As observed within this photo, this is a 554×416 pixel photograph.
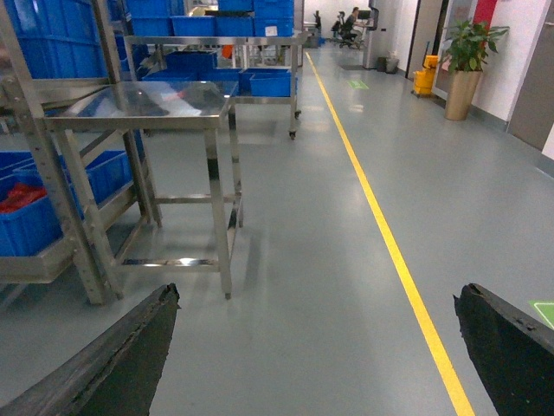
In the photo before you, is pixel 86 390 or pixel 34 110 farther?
pixel 34 110

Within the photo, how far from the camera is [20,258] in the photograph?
113.4 centimetres

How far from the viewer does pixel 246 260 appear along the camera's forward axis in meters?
1.715

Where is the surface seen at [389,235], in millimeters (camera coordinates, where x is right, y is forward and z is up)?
(582, 1918, -109)

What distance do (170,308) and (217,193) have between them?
3.695ft

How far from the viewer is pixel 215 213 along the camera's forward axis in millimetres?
1247

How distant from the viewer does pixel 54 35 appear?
128.3 cm

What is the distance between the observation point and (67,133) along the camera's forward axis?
1.094m

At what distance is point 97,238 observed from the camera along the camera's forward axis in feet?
4.292

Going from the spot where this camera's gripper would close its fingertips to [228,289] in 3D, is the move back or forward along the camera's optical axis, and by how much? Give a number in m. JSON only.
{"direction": "forward", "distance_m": 1.353}

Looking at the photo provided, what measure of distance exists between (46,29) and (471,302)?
1614mm

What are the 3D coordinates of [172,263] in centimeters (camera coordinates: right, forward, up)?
(-44.1, 138.6, -19.3)

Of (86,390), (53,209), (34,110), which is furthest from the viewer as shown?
(53,209)

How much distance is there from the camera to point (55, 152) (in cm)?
112.1

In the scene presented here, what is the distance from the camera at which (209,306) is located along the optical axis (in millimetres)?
1448

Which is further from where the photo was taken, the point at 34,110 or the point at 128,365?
the point at 34,110

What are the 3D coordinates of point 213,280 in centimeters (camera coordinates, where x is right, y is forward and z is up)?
(-32.0, 159.1, -29.7)

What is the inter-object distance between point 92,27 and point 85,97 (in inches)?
15.71

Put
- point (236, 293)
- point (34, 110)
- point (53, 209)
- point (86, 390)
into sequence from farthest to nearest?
point (236, 293)
point (53, 209)
point (34, 110)
point (86, 390)

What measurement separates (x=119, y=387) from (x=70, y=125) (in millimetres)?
1214

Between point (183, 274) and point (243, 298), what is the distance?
33.9 centimetres

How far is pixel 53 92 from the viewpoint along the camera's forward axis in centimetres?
113.5

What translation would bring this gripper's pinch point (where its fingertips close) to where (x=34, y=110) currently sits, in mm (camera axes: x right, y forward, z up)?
(-748, 925, 335)

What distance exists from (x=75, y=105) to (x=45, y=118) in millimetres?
166

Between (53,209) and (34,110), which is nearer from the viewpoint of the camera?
(34,110)

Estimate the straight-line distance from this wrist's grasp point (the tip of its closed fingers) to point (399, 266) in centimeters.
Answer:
168.5

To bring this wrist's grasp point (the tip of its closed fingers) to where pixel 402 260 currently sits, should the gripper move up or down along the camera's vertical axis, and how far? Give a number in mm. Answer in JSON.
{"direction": "down", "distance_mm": 200}
